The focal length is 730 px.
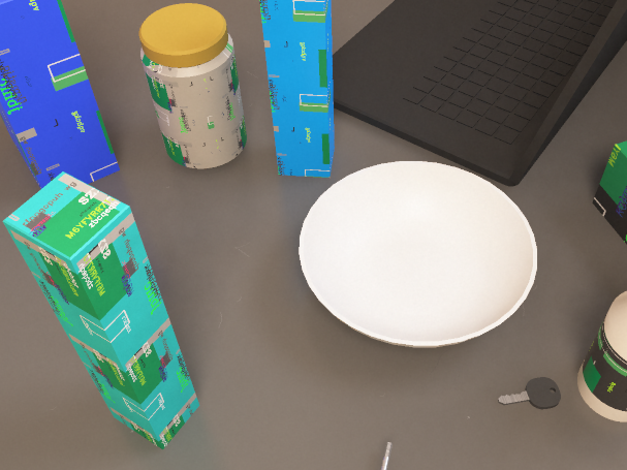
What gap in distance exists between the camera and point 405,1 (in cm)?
77.9

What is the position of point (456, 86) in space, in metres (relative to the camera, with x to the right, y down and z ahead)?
(0.134, -0.140, 0.684)

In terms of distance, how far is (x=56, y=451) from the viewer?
1.571 feet

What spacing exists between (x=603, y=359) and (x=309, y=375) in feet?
0.640

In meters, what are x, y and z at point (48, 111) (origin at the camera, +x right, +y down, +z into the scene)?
(-0.204, -0.095, 0.569)

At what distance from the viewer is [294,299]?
550mm

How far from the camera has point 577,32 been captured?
2.407ft

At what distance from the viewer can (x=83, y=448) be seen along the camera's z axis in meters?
0.479

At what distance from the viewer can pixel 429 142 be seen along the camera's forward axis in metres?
0.639

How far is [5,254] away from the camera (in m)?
0.590

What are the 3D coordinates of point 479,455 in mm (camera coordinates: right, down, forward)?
(108, 143, 464)

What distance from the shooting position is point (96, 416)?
49.4cm

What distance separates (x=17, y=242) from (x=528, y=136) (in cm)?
44.8

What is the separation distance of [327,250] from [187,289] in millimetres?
112

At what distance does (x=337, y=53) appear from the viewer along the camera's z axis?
2.379 feet
